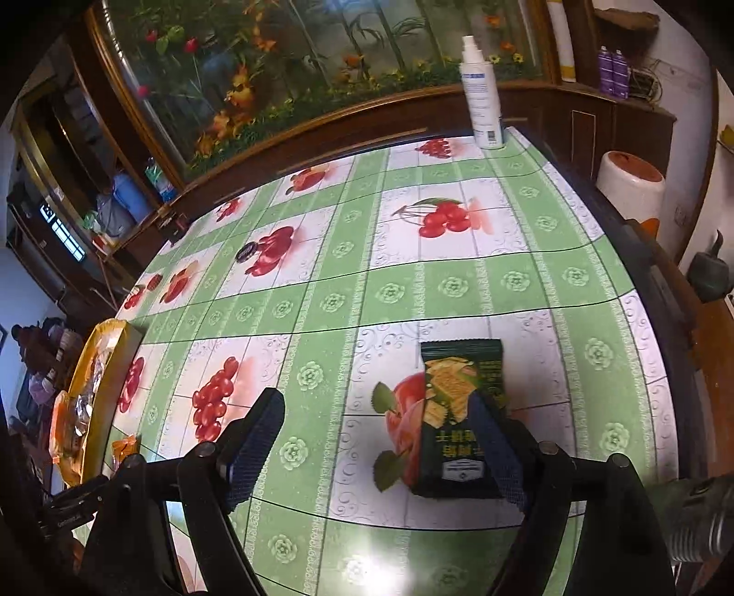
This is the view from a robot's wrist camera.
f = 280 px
Would you say pixel x=453, y=343 sits under 8.5 cm away from the camera? (yes/no)
Answer: No.
From the camera's point of view, is pixel x=507, y=271 more than 50 cm away? (yes/no)
Answer: No.
Find the depth of pixel x=584, y=160.
Answer: 80.0 cm.
